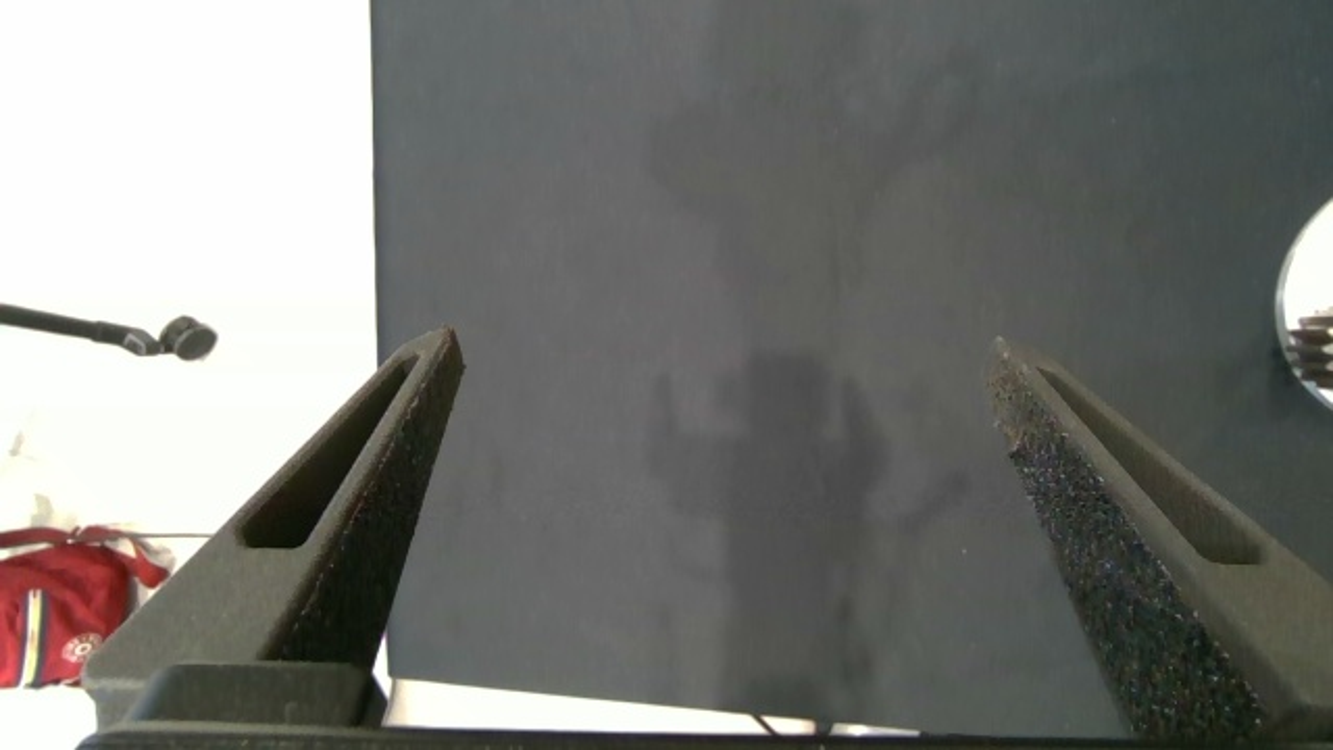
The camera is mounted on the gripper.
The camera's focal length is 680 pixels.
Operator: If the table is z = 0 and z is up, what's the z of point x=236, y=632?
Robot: Roughly 33.7 cm.
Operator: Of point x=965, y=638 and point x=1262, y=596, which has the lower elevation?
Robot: Point x=965, y=638.
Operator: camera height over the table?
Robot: Roughly 39.5 cm.
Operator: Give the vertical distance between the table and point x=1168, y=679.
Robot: Roughly 31.2 cm.
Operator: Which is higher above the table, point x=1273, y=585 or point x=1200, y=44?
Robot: Point x=1273, y=585.
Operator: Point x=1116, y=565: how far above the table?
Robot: Roughly 30.1 cm.
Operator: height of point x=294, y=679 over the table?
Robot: Roughly 33.8 cm.
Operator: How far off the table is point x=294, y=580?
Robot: Roughly 33.2 cm.
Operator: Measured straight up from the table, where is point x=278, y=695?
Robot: Roughly 33.9 cm.
